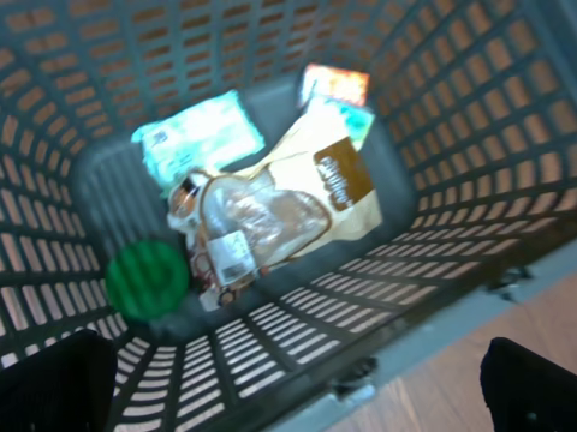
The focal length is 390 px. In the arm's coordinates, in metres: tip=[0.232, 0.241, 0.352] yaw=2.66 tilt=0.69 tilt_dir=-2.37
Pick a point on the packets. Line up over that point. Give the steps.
Packets: at (283, 205)
Spot straight below the gripper: (217, 305)
Offset right in the picture ≈ 0.058 m
Offset up in the picture ≈ 0.100 m
Picture right, in the arm's axes = (cos(yaw), sin(yaw)) = (cos(2.66), sin(2.66)) = (-0.886, 0.463)
Picture up, in the arm's axes = (-sin(yaw), cos(yaw)) = (-0.463, -0.886)
Move = offset right · picture right + offset up · picture up = 0.058 · (-0.886, 0.463) + 0.100 · (-0.463, -0.886) = (-0.098, -0.062) m
Goal = tip + move = (0.232, 0.241) + (-0.098, -0.062) = (0.134, 0.179) m
Distance to move = √((-0.098)² + (-0.062)²) = 0.116 m
Lined up before moving (within 0.02 m)? 0.116 ≥ 0.02, so no
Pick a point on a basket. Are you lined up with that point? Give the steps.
Basket: at (474, 180)
Spot straight below the gripper: (217, 305)
Offset right in the picture ≈ 0.234 m
Offset up in the picture ≈ 0.123 m
Picture right, in the arm's axes = (cos(yaw), sin(yaw)) = (cos(2.66), sin(2.66)) = (-0.886, 0.463)
Picture up, in the arm's axes = (-sin(yaw), cos(yaw)) = (-0.463, -0.886)
Move = offset right · picture right + offset up · picture up = 0.234 · (-0.886, 0.463) + 0.123 · (-0.463, -0.886) = (-0.264, -0.001) m
Goal = tip + move = (0.232, 0.241) + (-0.264, -0.001) = (-0.032, 0.240) m
Distance to move = √((-0.264)² + (-0.001)²) = 0.264 m
Lined up (within 0.02 m)? 0.264 ≥ 0.02, so no
